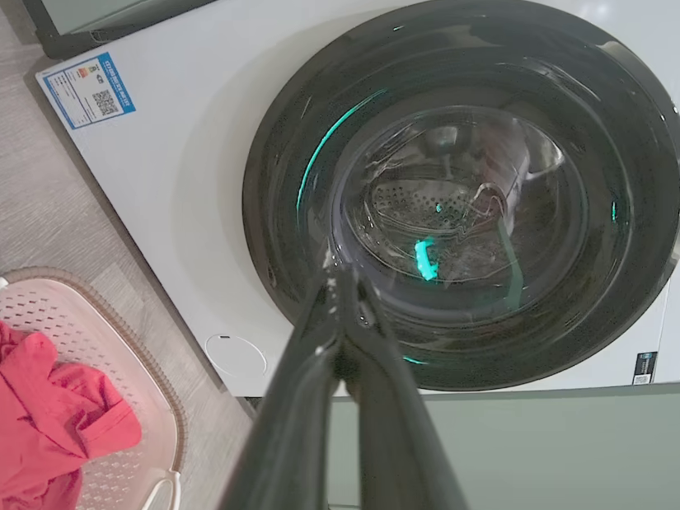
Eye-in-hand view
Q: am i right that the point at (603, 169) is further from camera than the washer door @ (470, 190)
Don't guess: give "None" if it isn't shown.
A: No
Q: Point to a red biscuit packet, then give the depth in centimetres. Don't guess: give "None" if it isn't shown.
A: None
